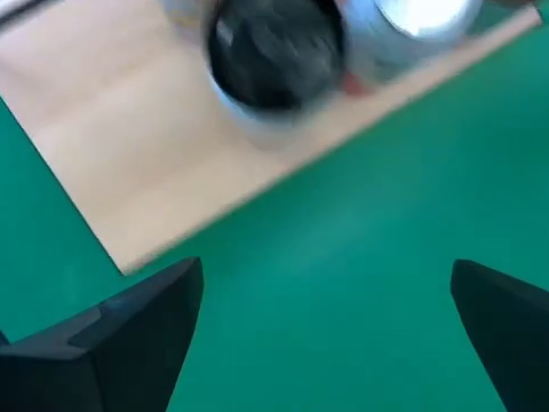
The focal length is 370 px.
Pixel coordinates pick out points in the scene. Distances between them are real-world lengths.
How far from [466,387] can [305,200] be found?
0.825 feet

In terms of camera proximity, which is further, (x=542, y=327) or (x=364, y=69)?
(x=364, y=69)

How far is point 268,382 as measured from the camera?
357 mm

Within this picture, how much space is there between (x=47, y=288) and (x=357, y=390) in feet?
1.009

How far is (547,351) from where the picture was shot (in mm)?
70

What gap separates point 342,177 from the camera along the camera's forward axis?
34.5 centimetres

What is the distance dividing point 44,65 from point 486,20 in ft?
1.130

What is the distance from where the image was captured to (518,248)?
35.4 centimetres

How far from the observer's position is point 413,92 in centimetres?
29.9

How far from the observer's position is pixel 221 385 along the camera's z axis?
35.6 centimetres

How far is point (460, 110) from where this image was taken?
34.4 centimetres

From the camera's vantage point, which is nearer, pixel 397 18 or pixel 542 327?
pixel 542 327

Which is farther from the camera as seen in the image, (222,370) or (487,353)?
(222,370)

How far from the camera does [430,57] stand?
7.44 inches

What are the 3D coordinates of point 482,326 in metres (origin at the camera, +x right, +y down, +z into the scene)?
(0.052, 0.030, 0.090)

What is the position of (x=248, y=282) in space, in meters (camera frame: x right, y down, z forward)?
(-0.024, 0.071, 0.350)

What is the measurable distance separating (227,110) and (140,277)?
17.3 cm
